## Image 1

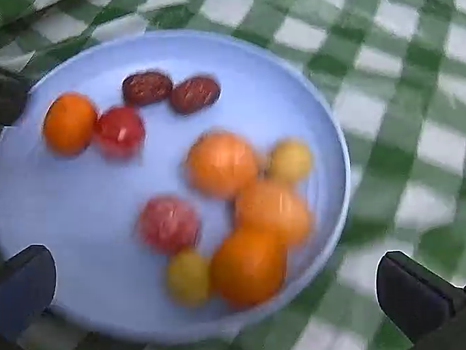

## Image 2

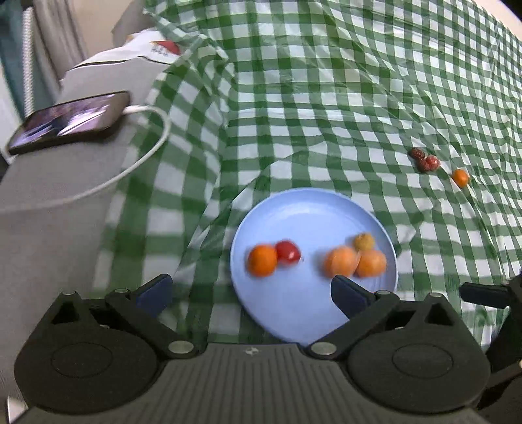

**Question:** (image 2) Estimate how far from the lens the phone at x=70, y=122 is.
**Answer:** 17.9 centimetres

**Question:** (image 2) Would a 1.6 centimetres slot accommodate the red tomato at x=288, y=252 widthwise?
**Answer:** no

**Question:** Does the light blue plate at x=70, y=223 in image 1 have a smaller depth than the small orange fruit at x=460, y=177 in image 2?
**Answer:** yes

